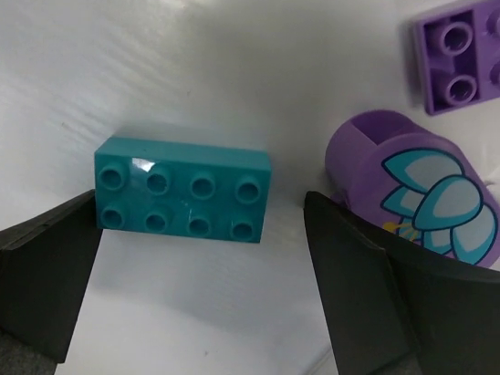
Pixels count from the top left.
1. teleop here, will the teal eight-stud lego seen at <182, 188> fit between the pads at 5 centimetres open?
yes
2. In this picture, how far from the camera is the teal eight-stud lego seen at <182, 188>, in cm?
12.6 centimetres
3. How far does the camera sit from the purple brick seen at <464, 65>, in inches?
4.3 inches
